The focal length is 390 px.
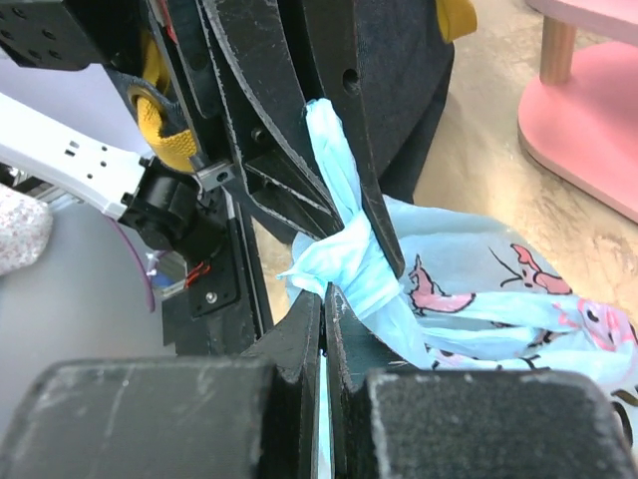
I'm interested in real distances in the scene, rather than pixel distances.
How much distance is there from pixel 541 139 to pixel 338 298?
37.6 cm

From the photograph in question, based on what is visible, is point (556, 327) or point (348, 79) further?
point (556, 327)

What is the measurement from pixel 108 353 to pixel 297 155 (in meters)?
0.50

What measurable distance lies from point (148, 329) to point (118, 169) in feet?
0.72

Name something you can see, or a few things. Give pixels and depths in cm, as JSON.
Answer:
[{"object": "knot", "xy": [350, 254], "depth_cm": 14.6}]

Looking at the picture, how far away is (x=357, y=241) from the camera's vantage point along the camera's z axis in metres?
0.15

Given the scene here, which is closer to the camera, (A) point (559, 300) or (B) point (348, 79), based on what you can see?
(B) point (348, 79)

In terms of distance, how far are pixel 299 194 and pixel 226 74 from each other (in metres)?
0.05

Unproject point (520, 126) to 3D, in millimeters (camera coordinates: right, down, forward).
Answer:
(209, -129, 420)

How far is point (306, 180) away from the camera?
0.17 m

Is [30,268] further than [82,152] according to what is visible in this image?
Yes

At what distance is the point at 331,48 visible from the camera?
0.14 meters

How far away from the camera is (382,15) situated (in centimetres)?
31.5

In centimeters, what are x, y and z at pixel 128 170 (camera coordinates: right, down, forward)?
(-21.0, -8.0, 41.1)

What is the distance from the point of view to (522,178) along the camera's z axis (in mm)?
421

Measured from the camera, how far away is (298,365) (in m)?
0.07

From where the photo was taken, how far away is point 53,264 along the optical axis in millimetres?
662

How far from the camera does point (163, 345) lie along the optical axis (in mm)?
492
